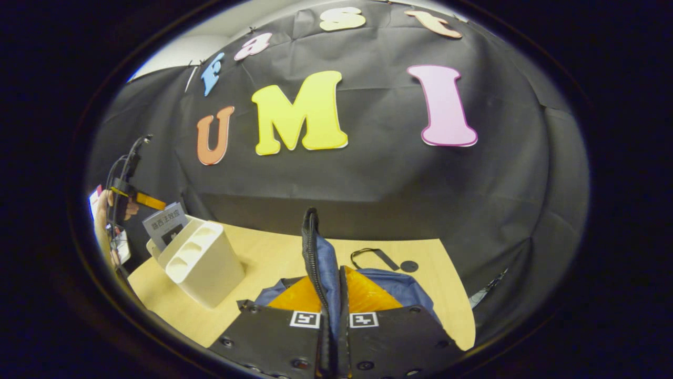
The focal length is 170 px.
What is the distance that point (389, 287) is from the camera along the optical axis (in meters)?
0.281

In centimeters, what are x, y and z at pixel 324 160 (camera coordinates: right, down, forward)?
(-4.0, -11.6, 50.2)

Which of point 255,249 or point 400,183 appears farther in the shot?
point 255,249

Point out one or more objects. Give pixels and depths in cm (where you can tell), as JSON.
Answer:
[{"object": "wooden table", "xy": [263, 252], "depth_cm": 51.3}, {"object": "book", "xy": [165, 224]}, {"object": "round tag", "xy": [409, 267], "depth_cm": 41.6}, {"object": "bookshelf", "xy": [202, 268]}]

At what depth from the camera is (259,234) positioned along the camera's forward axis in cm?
63.4

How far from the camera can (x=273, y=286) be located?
14.17 inches

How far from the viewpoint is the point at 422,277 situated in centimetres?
36.4

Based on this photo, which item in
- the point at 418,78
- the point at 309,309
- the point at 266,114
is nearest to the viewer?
the point at 309,309

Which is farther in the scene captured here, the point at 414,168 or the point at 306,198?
the point at 306,198

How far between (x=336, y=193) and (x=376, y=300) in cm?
44.3

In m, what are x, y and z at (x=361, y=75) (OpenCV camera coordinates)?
(0.072, -0.407, 0.383)

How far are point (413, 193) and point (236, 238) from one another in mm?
697

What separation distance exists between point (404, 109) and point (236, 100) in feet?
2.171

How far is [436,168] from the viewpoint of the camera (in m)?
0.400

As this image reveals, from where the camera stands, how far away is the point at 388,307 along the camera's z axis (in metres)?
0.072

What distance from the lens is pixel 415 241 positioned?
534 millimetres

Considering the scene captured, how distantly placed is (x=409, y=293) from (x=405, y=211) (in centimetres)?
28.6

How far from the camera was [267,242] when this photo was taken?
0.573 metres
